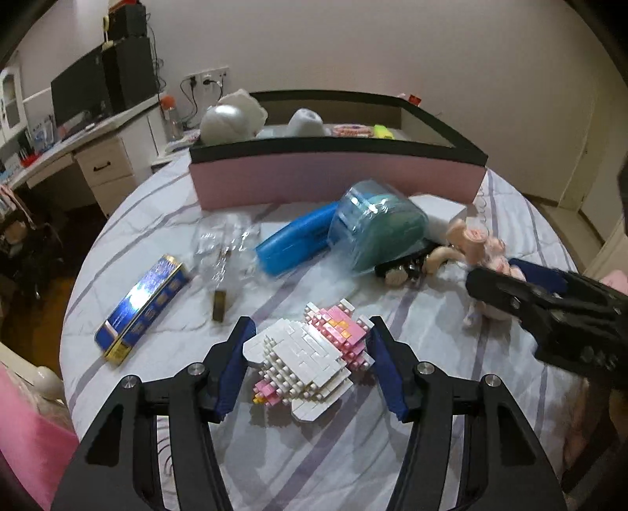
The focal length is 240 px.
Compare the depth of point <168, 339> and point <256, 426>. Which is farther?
point <168, 339>

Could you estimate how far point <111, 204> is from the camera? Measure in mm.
~837 mm

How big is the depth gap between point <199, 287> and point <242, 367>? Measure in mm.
~51 mm

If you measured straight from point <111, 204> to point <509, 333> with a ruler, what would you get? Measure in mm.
~1319 mm

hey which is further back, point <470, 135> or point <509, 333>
point <470, 135>

